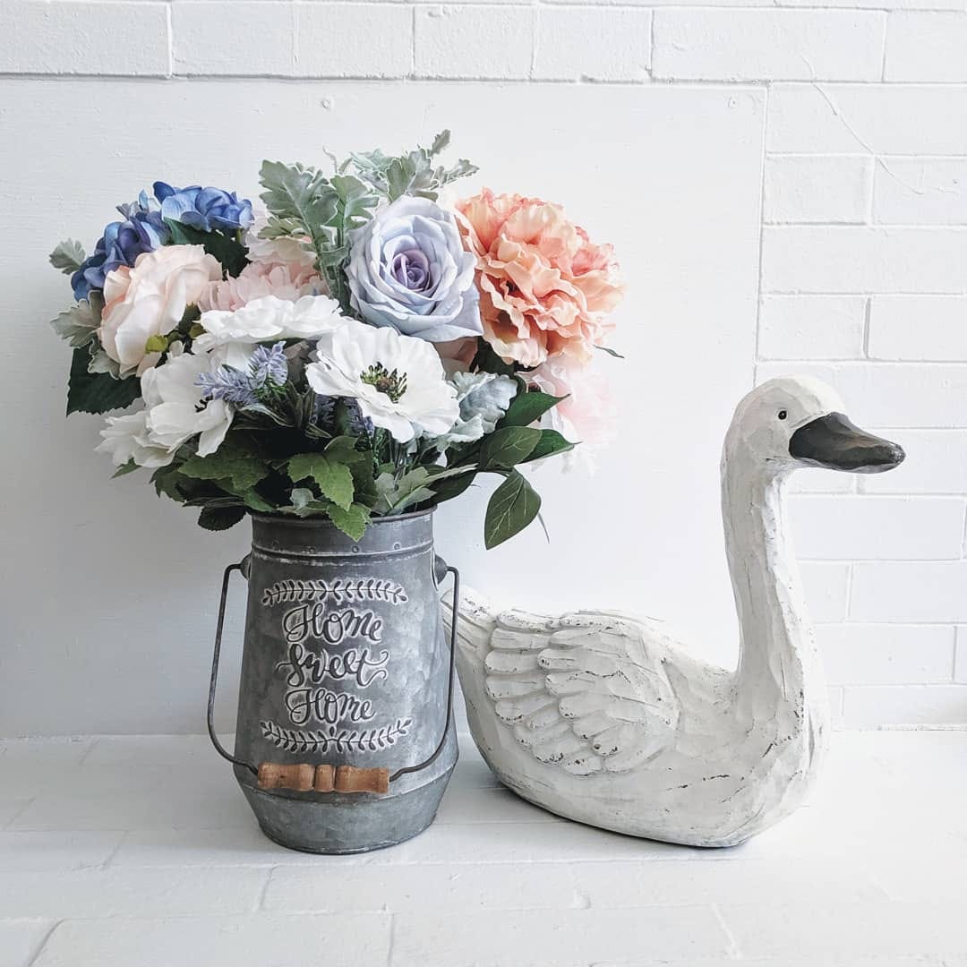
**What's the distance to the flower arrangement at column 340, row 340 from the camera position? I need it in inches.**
around 37.7 in

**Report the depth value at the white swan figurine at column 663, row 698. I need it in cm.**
around 107.1 cm

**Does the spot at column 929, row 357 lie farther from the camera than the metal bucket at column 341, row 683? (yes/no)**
yes

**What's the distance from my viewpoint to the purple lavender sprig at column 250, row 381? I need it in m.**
around 0.960 m

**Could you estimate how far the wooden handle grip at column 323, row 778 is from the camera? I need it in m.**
around 1.034 m

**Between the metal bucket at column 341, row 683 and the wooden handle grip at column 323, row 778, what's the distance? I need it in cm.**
around 6.5 cm

